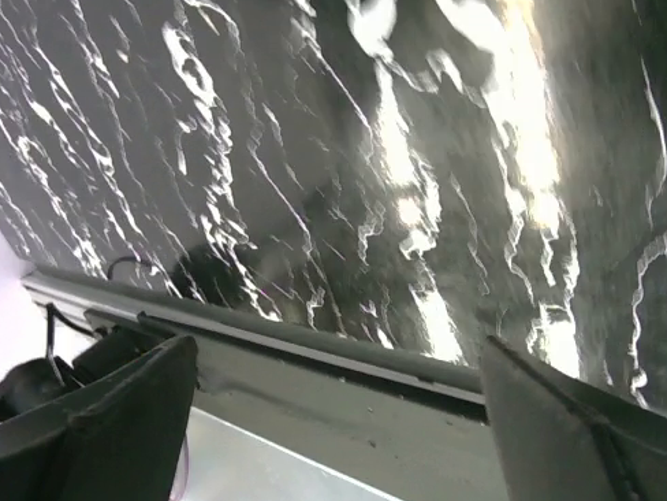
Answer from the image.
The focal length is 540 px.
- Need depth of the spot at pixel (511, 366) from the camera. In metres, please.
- About 0.12 m
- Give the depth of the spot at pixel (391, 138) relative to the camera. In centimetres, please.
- About 24 cm
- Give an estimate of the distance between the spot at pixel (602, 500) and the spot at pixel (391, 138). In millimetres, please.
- About 188 mm
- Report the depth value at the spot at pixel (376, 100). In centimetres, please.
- About 24 cm
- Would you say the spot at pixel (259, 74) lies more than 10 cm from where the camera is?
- Yep
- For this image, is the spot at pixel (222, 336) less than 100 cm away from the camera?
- Yep
